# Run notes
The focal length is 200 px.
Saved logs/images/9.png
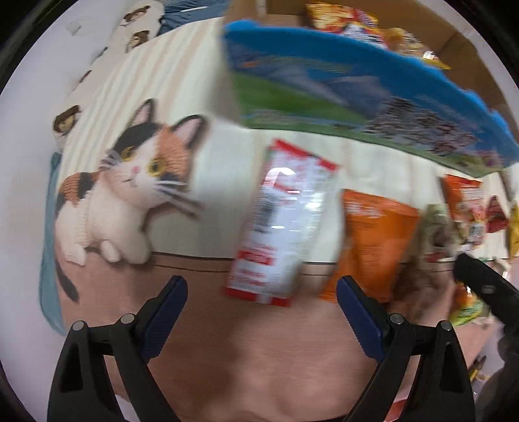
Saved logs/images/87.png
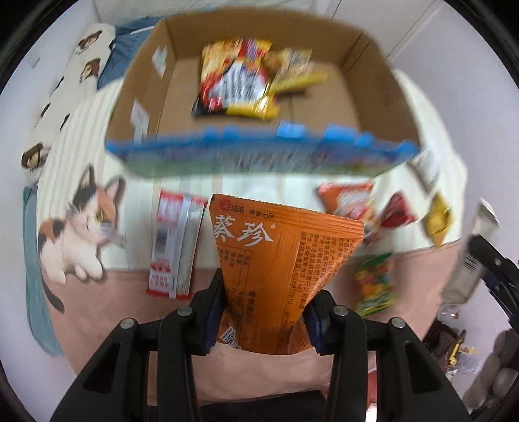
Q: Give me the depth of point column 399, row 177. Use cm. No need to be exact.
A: around 31 centimetres
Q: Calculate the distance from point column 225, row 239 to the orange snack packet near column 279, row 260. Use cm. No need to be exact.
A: around 3 centimetres
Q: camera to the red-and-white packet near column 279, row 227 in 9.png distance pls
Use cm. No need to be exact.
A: around 17 centimetres
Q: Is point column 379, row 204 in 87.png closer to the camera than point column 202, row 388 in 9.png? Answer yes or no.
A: no
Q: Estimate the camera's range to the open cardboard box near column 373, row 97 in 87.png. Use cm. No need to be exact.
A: around 22 centimetres
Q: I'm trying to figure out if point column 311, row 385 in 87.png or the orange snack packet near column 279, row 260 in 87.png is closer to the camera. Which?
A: the orange snack packet near column 279, row 260 in 87.png
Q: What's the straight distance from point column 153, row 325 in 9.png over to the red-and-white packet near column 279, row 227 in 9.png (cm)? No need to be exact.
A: around 12 centimetres
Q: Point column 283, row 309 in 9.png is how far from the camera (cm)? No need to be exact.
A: around 17 centimetres
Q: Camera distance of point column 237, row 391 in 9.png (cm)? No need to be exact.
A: around 16 centimetres
